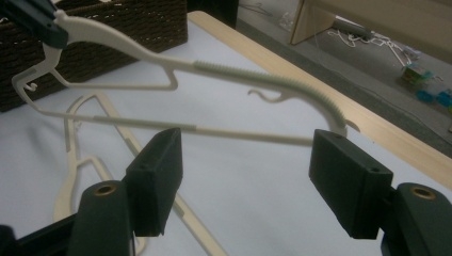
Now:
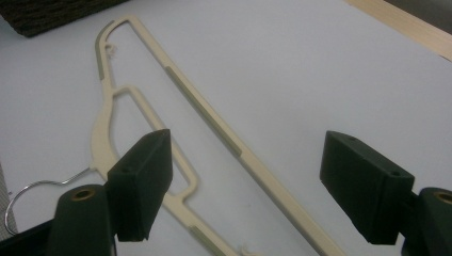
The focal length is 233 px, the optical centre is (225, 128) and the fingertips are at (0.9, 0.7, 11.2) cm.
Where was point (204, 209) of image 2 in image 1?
out of view
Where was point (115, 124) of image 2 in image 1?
[77, 192]
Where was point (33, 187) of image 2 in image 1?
out of view
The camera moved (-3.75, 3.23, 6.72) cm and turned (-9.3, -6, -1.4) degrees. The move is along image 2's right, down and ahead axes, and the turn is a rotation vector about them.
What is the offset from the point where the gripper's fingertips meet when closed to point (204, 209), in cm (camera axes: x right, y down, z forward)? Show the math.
Match in image 1: out of view, so can't triangulate
Estimated depth: about 20.3 cm
Right of the camera = (x - centre x) * depth / focal length = (204 - 225) * 20.3 / 233 = -1.8 cm
Down from the camera = (y - centre y) * depth / focal length = (209 - 128) * 20.3 / 233 = 7.1 cm
From the fingertips = (right, down, depth) - fingertips = (-1.8, 7.1, 20.3) - (0.9, 0.7, 11.2) = (-2.7, 6.4, 9.1) cm
Between the fingers? no
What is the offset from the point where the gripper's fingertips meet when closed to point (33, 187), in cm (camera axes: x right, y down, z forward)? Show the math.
Match in image 1: out of view, so can't triangulate
Estimated depth: about 21.4 cm
Right of the camera: about -17.9 cm
Down from the camera: about 5.5 cm
From the fingertips = (right, down, depth) - fingertips = (-17.9, 5.5, 21.4) - (0.9, 0.7, 11.2) = (-18.8, 4.8, 10.2) cm
Between the fingers? no
